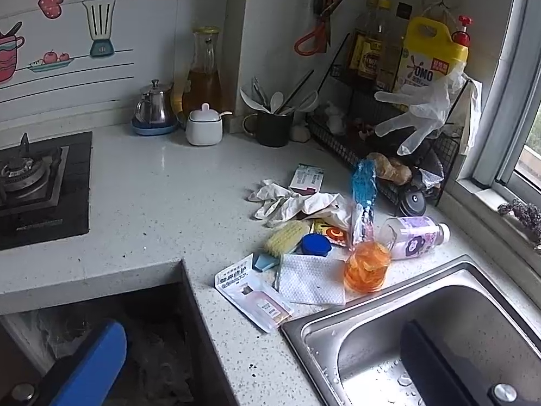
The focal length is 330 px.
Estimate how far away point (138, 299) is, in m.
0.70
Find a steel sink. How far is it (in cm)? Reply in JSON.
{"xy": [315, 328], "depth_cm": 38.0}
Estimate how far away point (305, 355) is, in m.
0.35
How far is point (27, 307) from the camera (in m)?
0.38
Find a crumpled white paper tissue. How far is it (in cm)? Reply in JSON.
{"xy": [310, 282], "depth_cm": 43.6}
